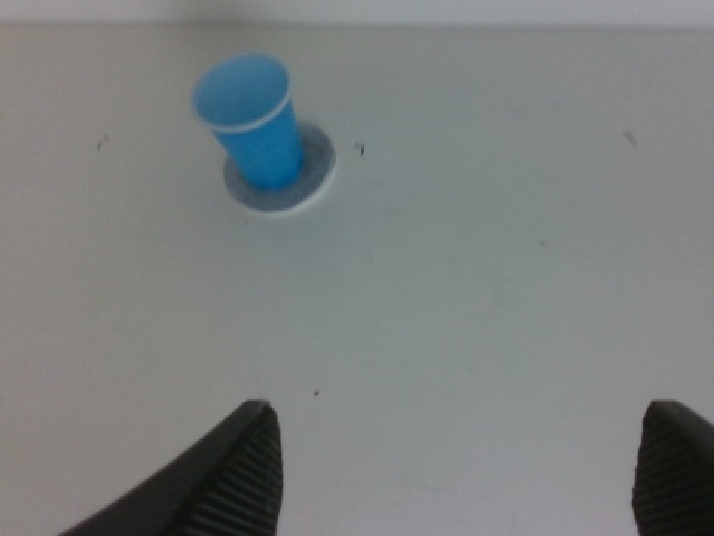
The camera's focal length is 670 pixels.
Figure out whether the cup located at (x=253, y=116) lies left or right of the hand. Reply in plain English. Left, that's it.
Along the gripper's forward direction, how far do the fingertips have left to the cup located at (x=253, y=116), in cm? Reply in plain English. Around 35.7 cm forward.
